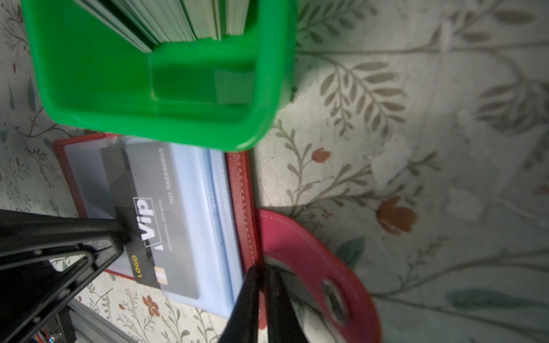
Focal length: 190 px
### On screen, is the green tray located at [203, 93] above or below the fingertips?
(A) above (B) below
A

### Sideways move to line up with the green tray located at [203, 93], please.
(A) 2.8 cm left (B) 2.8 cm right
A

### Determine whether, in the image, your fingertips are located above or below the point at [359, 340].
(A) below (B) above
B

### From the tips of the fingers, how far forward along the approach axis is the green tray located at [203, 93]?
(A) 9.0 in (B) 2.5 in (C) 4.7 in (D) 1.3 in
D

